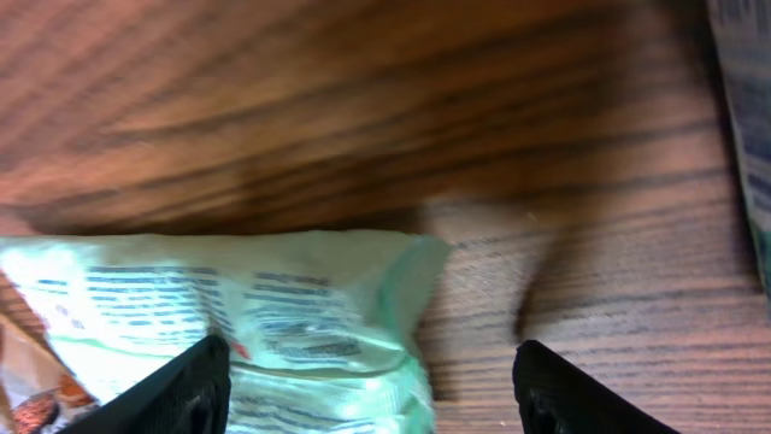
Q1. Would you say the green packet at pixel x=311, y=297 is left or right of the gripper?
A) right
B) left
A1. B

